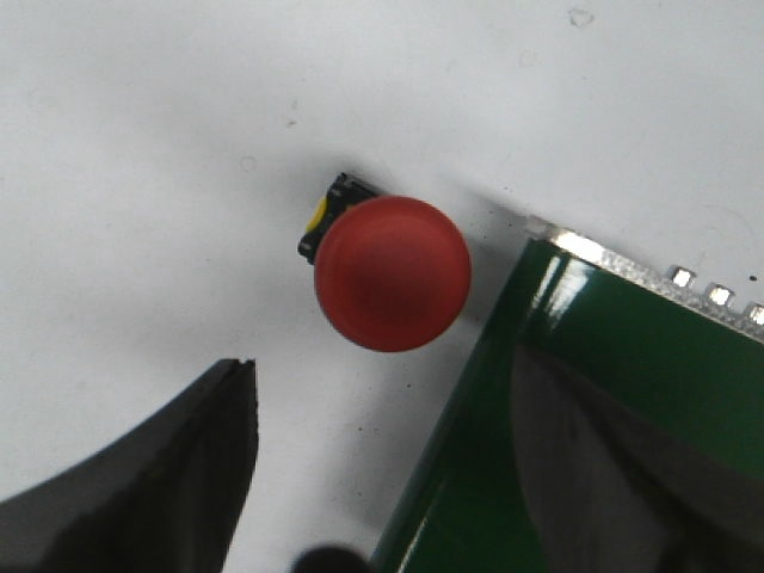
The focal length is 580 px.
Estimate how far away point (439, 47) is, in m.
0.204
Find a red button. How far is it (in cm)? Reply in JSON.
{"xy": [394, 271], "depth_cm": 14.1}
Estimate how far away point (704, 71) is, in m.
0.219
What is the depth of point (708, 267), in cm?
23.5
